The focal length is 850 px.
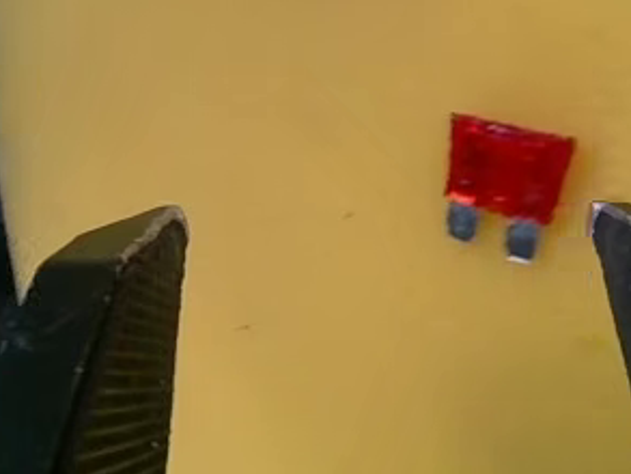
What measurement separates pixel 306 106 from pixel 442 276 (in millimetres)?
40

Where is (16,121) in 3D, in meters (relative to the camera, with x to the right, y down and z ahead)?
(-0.077, -0.030, 0.215)

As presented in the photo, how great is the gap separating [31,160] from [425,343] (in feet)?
0.40

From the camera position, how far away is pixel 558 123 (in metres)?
0.12

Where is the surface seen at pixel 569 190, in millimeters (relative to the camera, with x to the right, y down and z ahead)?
(35, -7, 118)

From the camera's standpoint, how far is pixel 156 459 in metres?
0.09

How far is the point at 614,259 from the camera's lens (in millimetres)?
103

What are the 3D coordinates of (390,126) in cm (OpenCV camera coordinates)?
(1.2, -1.8, 13.8)

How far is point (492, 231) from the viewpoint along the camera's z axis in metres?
0.13

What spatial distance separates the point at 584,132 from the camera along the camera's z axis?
11.7 centimetres

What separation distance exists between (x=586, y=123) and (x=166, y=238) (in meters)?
0.06

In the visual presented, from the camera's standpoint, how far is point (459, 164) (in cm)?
12.7

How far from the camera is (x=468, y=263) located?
128 millimetres

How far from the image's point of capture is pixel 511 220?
4.83 inches

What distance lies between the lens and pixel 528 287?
4.78 inches

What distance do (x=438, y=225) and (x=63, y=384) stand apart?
78mm

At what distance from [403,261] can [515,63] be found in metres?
0.04

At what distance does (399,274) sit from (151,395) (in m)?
0.06
